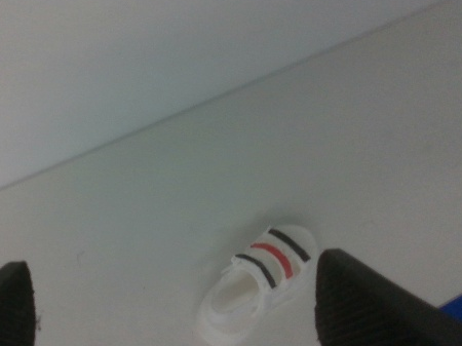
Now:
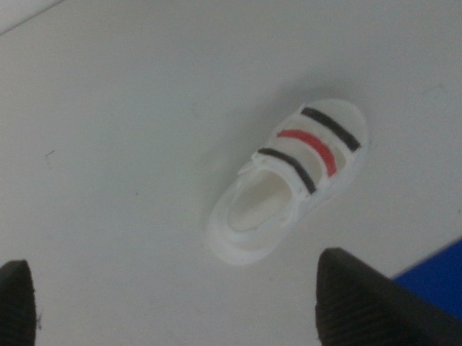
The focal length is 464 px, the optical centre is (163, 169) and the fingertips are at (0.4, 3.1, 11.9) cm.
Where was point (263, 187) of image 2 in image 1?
[240, 286]
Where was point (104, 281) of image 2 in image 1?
out of view
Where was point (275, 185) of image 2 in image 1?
[248, 284]
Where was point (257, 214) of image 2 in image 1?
[234, 304]
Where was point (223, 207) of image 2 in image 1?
[210, 299]
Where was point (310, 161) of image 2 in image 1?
[273, 265]
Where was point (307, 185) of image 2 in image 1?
[269, 281]
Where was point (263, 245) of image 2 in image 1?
[239, 330]
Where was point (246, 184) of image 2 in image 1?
[228, 281]
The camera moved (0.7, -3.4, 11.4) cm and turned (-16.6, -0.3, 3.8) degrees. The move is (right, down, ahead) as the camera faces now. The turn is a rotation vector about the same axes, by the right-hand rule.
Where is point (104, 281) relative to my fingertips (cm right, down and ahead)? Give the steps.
Same point in image 1: out of view, so can't triangulate
Depth ≈ 31.5 cm
Right of the camera = (x - centre x) × depth / focal length = (104 - 163) × 31.5 / 464 = -4.0 cm
Down from the camera = (y - centre y) × depth / focal length = (281 - 169) × 31.5 / 464 = 7.6 cm
Offset = (right, down, depth) - fingertips = (-4.0, 7.6, 31.5) - (0.4, 3.1, 11.9) = (-4.4, 4.5, 19.6) cm
Between the fingers? no
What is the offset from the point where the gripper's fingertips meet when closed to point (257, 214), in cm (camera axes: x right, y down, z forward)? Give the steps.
Same point in image 1: (234, 304)
Lens distortion: small
Corrected for the turn = (234, 304) rotated by (16.6, 0.3, -3.8) degrees = (238, 161)
Shift in y = 161 - 214 = -53 px
Pixels from centre = 161 - 169 = -8 px
Depth = (focal length × move down - pixels from centre × move ahead) / shift = (464 × (-3.4) - (-8) × 11.4) / (-53) = (-1577.6 - (-91.2)) / (-53) = -1486.4 / (-53) = 28.0 cm
Right of the camera = (x - centre x) × depth / focal length = (257 - 163) × 28.0 / 464 = 5.7 cm
Down from the camera = (y - centre y) × depth / focal length = (214 - 169) × 28.0 / 464 = 2.7 cm
Offset = (right, down, depth) - fingertips = (5.7, 2.7, 28.0) - (0.4, 3.1, 11.9) = (5.3, -0.4, 16.1) cm
Between the fingers? no
